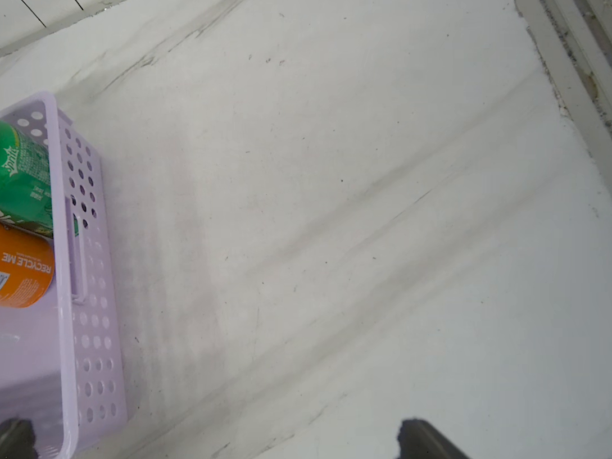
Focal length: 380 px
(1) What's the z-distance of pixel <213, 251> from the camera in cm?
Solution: 30.0 cm
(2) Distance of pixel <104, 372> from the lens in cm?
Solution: 24.8 cm
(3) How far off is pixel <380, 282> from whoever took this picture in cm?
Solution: 28.4 cm
